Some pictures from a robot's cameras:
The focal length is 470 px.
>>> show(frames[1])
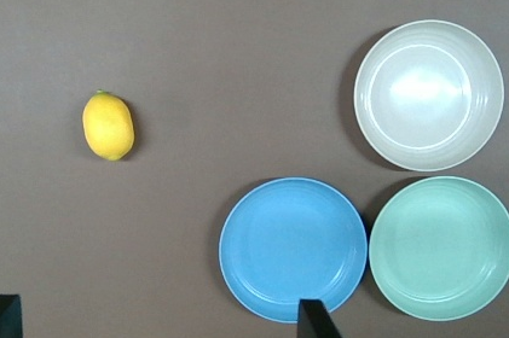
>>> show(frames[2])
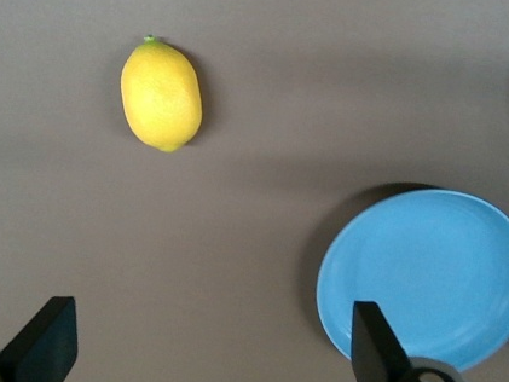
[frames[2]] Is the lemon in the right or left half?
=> left
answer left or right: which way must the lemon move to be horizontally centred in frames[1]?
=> right
